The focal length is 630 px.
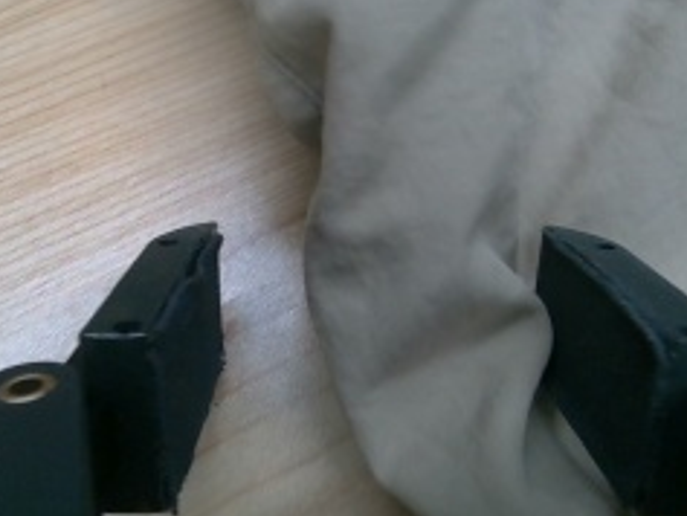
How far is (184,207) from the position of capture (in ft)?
0.393

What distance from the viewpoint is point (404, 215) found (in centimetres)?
10.0

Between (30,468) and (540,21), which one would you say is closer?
(30,468)

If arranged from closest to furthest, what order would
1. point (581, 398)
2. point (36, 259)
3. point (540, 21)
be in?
1. point (581, 398)
2. point (36, 259)
3. point (540, 21)

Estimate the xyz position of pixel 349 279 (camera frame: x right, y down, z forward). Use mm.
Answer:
(1, 3, 97)

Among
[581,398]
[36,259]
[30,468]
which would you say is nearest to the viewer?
[30,468]

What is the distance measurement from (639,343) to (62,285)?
0.092 metres

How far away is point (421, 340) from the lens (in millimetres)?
94

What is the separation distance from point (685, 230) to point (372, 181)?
0.057 m

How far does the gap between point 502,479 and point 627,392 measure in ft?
0.068

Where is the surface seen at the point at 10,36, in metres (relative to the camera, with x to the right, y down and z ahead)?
(-0.074, -0.049, 0.134)

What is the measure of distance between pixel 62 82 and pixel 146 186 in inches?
1.28

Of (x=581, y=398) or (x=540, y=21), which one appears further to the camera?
(x=540, y=21)

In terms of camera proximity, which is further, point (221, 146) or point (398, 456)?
point (221, 146)

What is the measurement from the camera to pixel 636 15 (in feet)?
0.462

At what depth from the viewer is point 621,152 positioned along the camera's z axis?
12.1 centimetres

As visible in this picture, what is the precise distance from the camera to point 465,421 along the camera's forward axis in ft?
0.289

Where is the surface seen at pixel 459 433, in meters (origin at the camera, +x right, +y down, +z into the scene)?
(0.016, 0.024, 0.087)

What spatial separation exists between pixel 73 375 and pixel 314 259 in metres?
0.044

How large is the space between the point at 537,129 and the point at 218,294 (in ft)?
0.224

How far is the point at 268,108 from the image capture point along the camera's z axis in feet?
0.425

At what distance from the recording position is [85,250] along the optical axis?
0.114m

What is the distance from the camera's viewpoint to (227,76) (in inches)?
5.26
